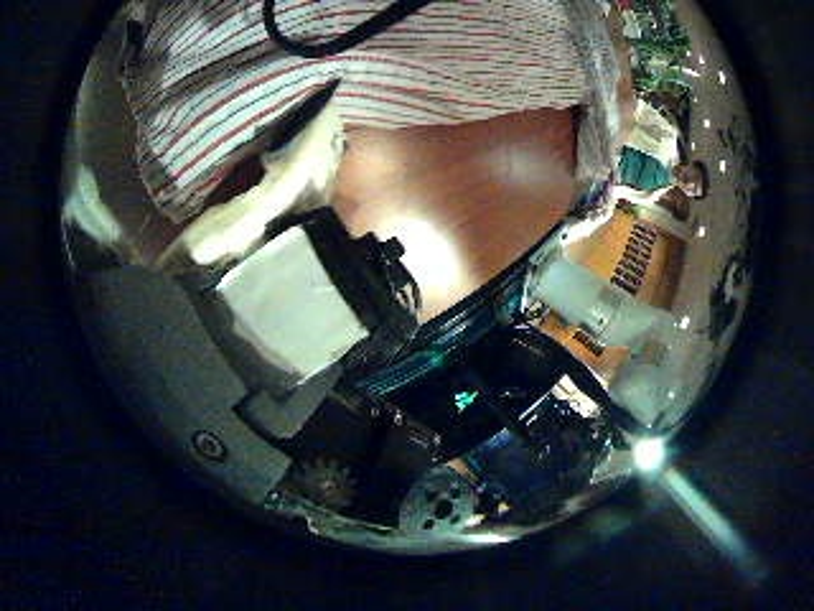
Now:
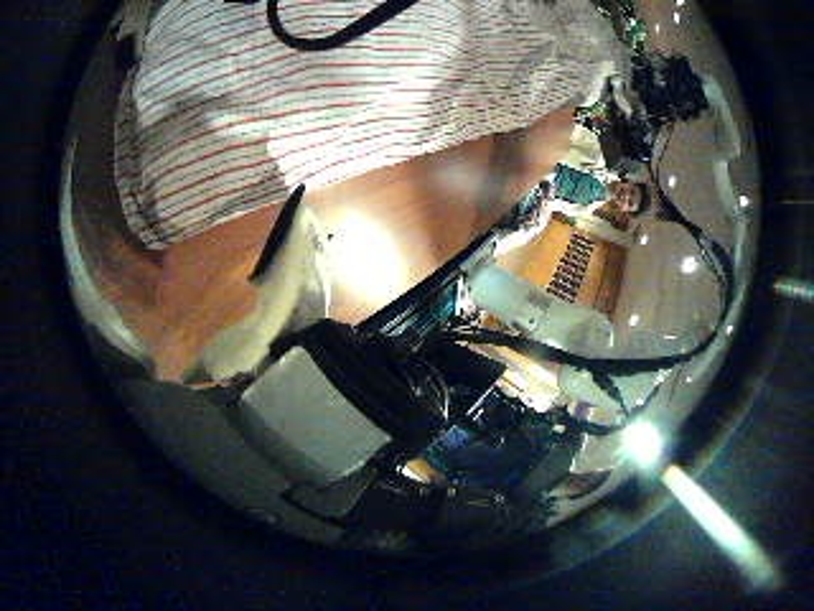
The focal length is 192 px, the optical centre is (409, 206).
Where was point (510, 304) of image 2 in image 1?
[578, 302]
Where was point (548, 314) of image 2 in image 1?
[618, 313]
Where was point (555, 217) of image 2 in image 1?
[620, 206]
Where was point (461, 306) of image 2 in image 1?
[526, 304]
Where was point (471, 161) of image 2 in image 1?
[550, 134]
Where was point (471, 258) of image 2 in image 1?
[541, 250]
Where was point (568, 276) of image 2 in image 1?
[629, 273]
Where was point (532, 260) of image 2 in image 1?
[594, 257]
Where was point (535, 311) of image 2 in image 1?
[605, 310]
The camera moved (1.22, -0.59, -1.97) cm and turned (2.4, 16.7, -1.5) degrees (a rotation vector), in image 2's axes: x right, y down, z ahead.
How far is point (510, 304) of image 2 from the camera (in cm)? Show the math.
Match in image 1: (578, 302)
Lens distortion: too large to triangulate
Estimated depth ≈ 30.4 cm
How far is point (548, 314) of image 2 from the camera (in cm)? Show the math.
Match in image 1: (618, 313)
Lens distortion: too large to triangulate
Estimated depth ≈ 25.4 cm
